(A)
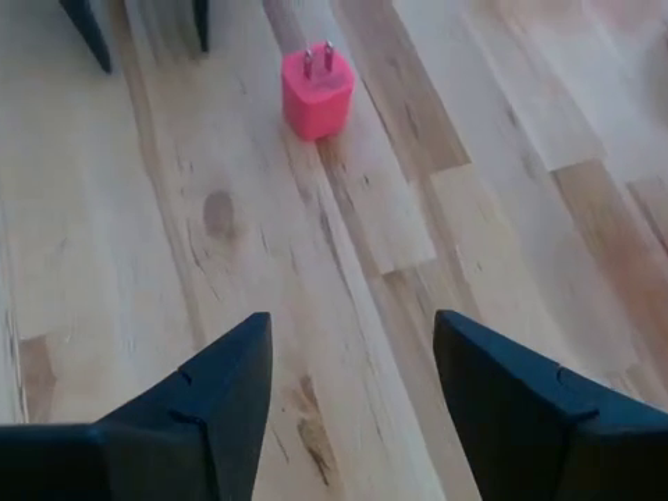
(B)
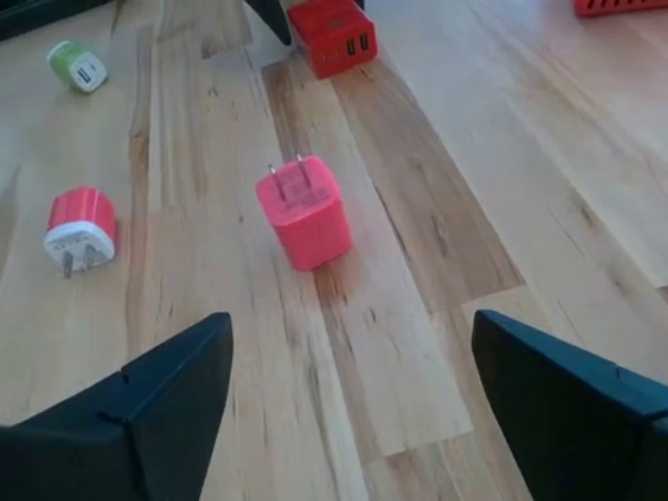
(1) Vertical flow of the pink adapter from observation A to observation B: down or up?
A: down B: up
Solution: A
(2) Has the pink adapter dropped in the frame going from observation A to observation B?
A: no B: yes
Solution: B
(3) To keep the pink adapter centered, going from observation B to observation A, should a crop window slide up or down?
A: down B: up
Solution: B
